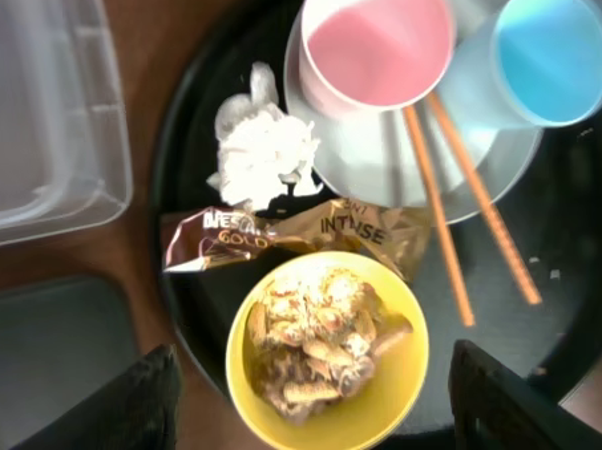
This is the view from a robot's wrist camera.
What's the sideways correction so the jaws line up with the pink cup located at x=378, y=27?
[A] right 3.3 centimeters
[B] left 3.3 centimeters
A
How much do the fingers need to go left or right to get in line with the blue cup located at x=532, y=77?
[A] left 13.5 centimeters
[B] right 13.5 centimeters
B
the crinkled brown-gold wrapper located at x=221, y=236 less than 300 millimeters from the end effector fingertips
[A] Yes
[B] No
A
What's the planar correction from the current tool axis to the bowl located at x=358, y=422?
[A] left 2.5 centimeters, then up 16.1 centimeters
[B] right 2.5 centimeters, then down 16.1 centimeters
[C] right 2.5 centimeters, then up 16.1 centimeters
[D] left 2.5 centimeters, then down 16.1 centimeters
B
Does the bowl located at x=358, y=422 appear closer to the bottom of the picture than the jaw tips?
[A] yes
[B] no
A
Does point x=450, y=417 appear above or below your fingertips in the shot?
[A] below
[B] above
A
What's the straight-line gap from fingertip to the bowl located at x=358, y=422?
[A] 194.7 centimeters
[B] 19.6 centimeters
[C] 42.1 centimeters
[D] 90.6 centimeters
B
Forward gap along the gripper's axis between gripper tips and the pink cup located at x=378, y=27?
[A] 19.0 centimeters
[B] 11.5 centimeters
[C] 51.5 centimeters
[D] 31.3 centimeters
A
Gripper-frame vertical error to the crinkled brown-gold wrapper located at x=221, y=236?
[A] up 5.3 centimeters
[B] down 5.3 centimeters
B
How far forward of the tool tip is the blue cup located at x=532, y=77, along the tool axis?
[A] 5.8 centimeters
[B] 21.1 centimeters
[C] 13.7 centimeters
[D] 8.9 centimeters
B
